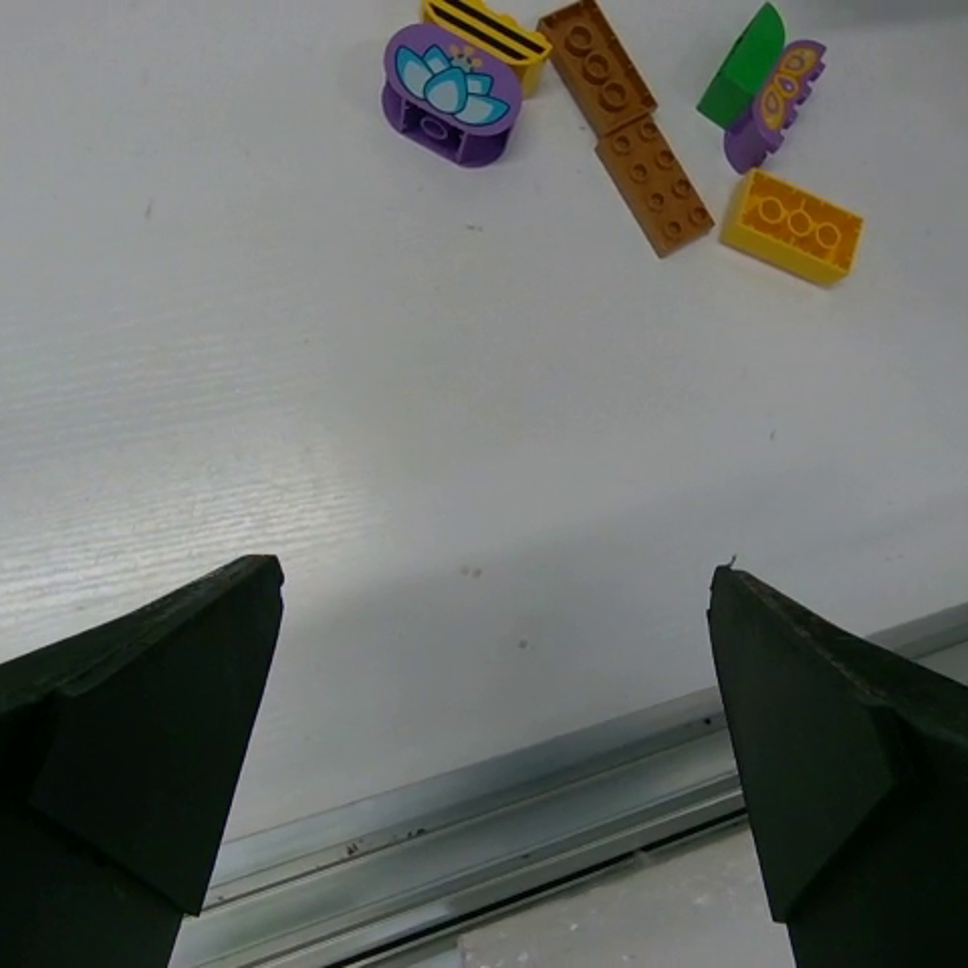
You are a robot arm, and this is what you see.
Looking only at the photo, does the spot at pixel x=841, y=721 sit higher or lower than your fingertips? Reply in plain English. In the photo, the spot at pixel x=841, y=721 appears lower than the fingertips.
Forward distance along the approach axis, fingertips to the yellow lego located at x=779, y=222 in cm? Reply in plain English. 26.8 cm along the approach axis.
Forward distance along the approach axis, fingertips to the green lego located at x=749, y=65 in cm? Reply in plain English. 31.5 cm along the approach axis.
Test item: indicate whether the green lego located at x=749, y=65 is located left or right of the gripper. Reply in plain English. From what I can see, right.
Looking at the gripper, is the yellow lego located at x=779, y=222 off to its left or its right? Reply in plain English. For the yellow lego located at x=779, y=222, it's right.
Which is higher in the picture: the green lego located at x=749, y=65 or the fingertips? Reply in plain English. The green lego located at x=749, y=65 is higher in the picture.
